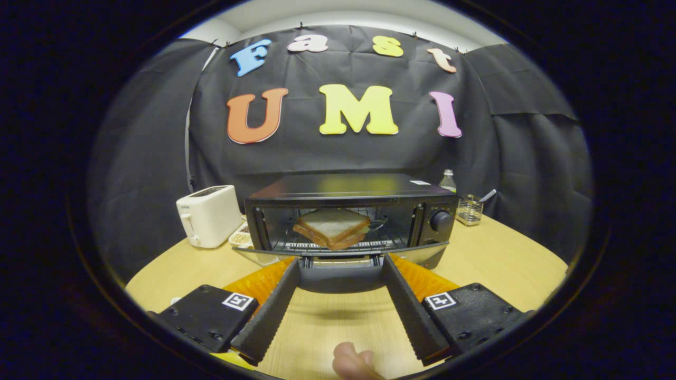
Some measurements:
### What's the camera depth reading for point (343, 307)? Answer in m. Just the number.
0.213

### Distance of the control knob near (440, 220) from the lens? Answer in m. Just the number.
0.216

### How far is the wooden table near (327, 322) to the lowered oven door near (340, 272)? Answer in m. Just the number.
0.142

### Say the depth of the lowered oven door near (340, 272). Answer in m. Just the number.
0.131

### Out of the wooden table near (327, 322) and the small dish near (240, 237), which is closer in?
wooden table

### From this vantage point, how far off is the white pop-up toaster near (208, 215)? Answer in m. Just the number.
0.332

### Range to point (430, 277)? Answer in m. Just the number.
0.096

